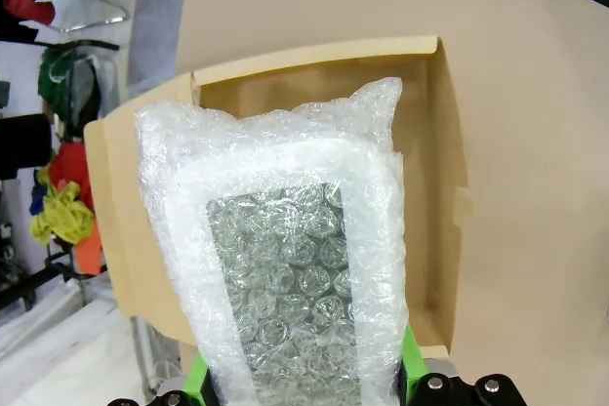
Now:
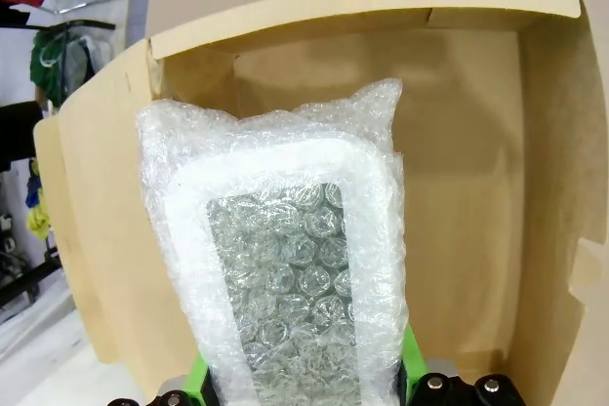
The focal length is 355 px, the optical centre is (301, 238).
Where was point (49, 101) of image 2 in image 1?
[55, 115]
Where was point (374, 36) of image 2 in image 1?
[329, 72]
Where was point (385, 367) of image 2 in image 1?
moved
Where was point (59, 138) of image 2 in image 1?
[105, 136]
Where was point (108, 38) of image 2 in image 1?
[112, 58]
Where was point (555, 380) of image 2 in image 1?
[456, 289]
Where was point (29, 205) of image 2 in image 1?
[33, 213]
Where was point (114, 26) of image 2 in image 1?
[118, 47]
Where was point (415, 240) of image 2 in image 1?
hidden
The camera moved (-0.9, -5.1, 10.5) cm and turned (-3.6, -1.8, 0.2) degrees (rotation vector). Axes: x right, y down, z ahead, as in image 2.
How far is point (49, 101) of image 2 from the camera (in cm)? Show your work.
In image 1: (55, 115)
Lens distortion: too large to triangulate
Depth by eye ≈ 107.3 cm
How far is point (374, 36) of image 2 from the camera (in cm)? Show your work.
In image 1: (329, 72)
Lens distortion: too large to triangulate
Depth by eye ≈ 18.0 cm
